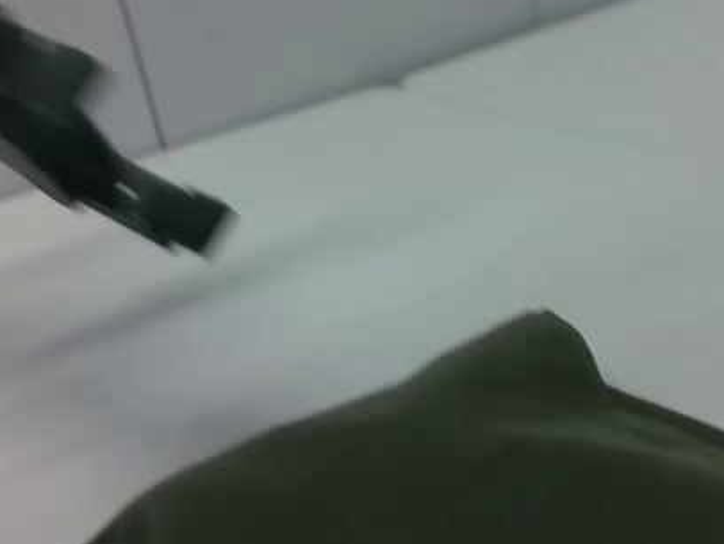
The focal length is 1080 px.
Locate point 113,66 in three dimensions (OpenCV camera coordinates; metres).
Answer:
(-0.196, -0.163, 0.859)

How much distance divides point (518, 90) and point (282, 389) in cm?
43.1

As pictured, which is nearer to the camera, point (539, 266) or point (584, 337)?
point (584, 337)

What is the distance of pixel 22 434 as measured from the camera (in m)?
0.482

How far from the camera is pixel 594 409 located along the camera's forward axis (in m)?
0.390

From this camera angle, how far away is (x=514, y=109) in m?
0.778

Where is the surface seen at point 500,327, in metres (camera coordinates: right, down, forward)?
(0.060, 0.024, 0.465)

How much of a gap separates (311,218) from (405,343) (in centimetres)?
19.7

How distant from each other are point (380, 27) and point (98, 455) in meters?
0.594

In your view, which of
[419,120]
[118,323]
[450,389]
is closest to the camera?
[450,389]

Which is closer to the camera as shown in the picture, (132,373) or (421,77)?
(132,373)

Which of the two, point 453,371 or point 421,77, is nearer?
point 453,371

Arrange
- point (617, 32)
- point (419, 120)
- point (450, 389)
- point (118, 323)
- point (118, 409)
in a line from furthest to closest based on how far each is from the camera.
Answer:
point (617, 32) > point (419, 120) > point (118, 323) > point (118, 409) > point (450, 389)

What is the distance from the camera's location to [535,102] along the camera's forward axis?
781mm

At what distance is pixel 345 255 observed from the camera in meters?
0.589

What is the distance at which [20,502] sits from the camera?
432mm

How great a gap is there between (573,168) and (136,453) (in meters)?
0.322

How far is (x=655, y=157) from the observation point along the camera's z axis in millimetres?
630

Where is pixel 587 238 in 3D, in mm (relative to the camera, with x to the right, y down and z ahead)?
(115, -17, 544)

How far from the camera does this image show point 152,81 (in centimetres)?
87.6

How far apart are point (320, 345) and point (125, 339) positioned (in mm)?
114

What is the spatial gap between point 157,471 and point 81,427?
6.3cm

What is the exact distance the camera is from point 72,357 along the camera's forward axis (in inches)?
21.36
